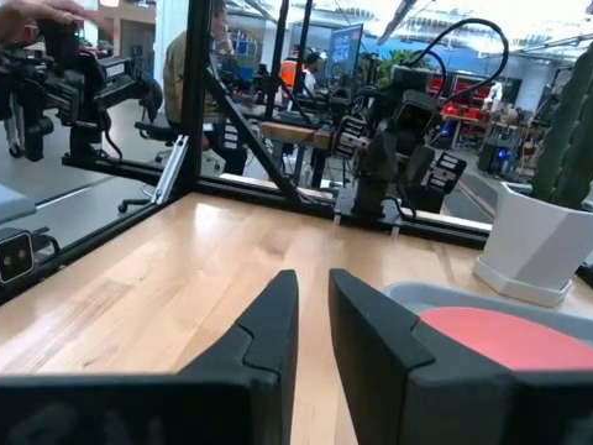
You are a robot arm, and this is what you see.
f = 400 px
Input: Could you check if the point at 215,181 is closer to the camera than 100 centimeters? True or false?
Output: true
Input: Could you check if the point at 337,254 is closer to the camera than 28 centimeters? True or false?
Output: false
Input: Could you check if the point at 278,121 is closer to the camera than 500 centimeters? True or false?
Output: true
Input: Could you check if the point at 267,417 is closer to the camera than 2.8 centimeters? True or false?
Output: false
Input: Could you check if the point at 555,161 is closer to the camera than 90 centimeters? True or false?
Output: true
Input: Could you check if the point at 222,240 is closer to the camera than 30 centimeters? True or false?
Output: false
